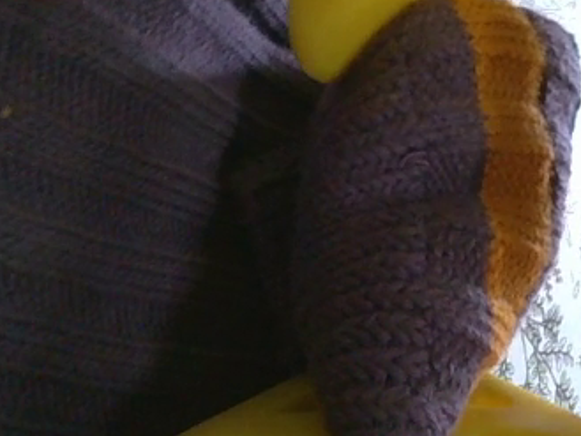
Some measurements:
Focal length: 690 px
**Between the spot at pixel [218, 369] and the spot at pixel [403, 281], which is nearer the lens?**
The spot at pixel [403, 281], it seems.

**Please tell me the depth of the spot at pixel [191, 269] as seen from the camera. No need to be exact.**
It's about 10 centimetres away.

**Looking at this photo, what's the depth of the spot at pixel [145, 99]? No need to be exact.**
Around 9 centimetres.

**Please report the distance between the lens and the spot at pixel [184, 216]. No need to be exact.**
Approximately 10 centimetres.

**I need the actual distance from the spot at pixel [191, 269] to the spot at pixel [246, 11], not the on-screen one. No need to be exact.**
4 centimetres

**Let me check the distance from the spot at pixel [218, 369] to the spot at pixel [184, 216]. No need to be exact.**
Around 2 centimetres.

